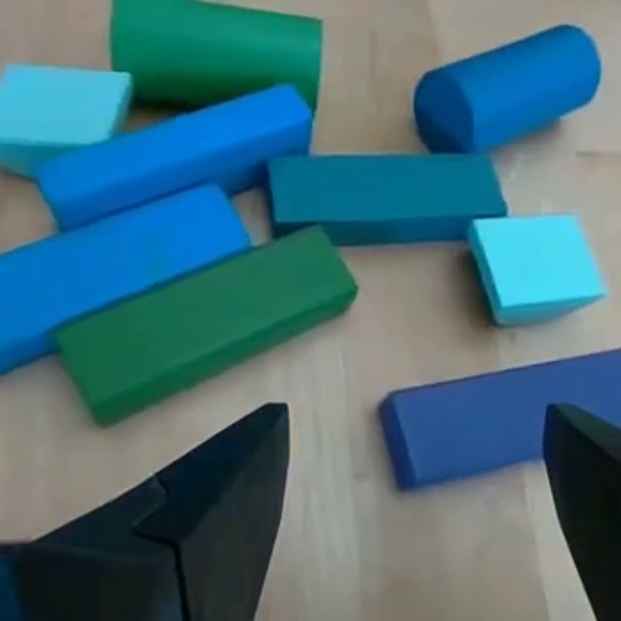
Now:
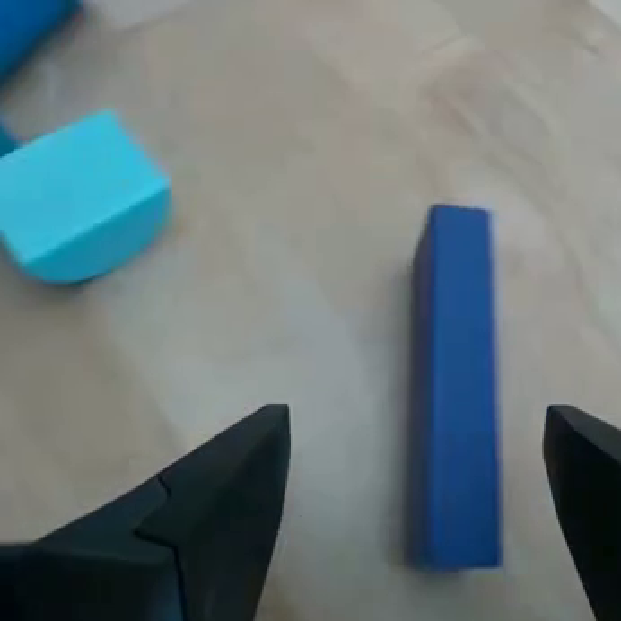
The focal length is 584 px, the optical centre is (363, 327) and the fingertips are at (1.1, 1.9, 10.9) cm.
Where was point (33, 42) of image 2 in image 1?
[527, 133]
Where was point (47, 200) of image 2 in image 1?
[524, 266]
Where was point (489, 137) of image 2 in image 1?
out of view
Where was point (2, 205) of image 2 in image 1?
[495, 254]
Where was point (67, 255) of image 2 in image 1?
[520, 311]
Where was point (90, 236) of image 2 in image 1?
[541, 306]
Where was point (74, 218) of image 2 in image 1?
[538, 289]
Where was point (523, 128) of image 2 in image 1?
out of view
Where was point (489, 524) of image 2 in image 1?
out of view
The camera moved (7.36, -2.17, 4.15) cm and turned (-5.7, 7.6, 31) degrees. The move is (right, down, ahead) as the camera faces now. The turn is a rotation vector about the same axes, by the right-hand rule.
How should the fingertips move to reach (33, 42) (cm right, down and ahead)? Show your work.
In image 1: (527, 133)
Lens distortion: small
Without the rotation = (527, 133) rotated by (5.7, -7.6, -31) degrees = (314, 33)
Shift in x = 314 - 33 = 281 px
Pixels from centre = 314 - 363 = -49 px
Depth = (focal length * move right - pixels from centre * move ahead) / shift = (584 * 7.36 - (-49) * 4.15) / 281 = (4298.24 - (-203.35)) / 281 = 4501.59 / 281 = 16.0 cm
Right of the camera ~ -9.2 cm
Down from the camera ~ -7.9 cm
Offset = (right, down, depth) - fingertips = (-9.2, -7.9, 16.0) - (1.1, 1.9, 10.9) = (-10.3, -9.8, 5.1) cm
Would closing now pinch that exact spot? no
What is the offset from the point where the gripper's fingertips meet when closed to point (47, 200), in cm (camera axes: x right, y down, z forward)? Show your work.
In image 1: (524, 266)
Lens distortion: small
Without the rotation = (524, 266) rotated by (5.7, -7.6, -31) degrees = (380, 157)
Shift in x = 380 - 47 = 333 px
Pixels from centre = 380 - 363 = 17 px
Depth = (focal length * move right - pixels from centre * move ahead) / shift = (584 * 7.36 - 17 * 4.15) / 333 = (4298.24 - 70.55) / 333 = 4227.69 / 333 = 12.7 cm
Right of the camera = (x - centre x) * depth / focal length = (47 - 363) * 12.7 / 584 = -6.9 cm
Down from the camera = (y - centre y) * depth / focal length = (200 - 327) * 12.7 / 584 = -2.8 cm
Offset = (right, down, depth) - fingertips = (-6.9, -2.8, 12.7) - (1.1, 1.9, 10.9) = (-8.0, -4.7, 1.8) cm
Would closing now pinch that exact spot? no
